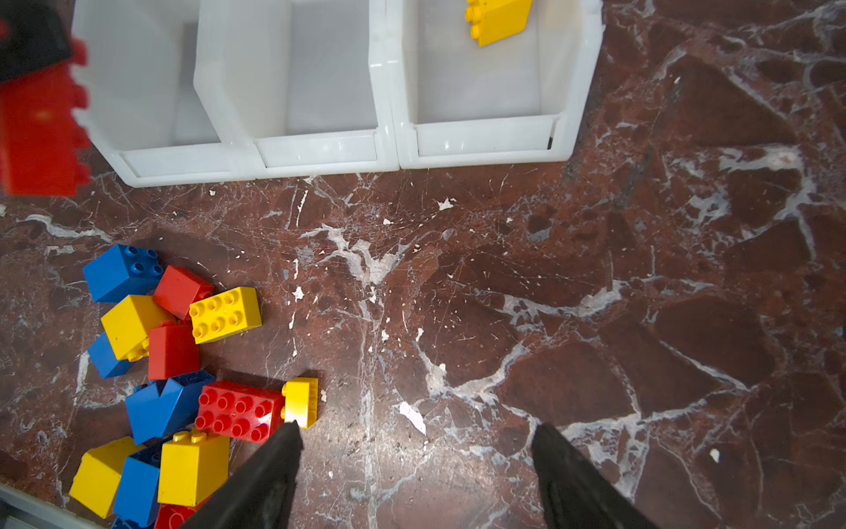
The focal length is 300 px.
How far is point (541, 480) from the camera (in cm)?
8.8
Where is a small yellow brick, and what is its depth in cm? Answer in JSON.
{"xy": [300, 402], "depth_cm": 22.8}
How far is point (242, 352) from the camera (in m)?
0.26
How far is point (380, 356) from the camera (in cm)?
23.9
